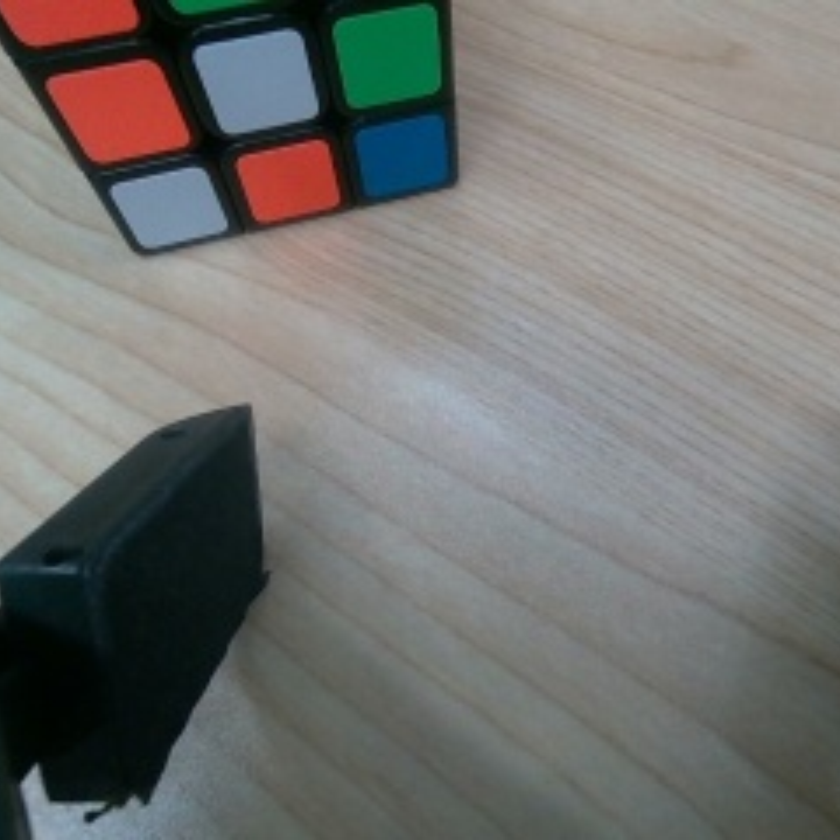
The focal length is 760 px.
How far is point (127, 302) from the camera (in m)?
0.12
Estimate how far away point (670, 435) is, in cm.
11.0
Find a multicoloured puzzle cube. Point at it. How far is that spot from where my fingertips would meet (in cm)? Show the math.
Where the fingertips would meet: pixel (545, 464), depth ≈ 11.2 cm
Multicoloured puzzle cube: pixel (243, 110), depth ≈ 10.6 cm
Ahead = object depth - fingertip depth = 10.6 - 11.2 = -0.6 cm
Right of the fingertips ≈ -4.3 cm
Down from the fingertips ≈ -5.0 cm
Distance = √(ahead² + right² + down²) = √((-0.6)² + (-4.3)² + (-5.0)²) = 6.6 cm
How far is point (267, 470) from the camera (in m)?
0.11
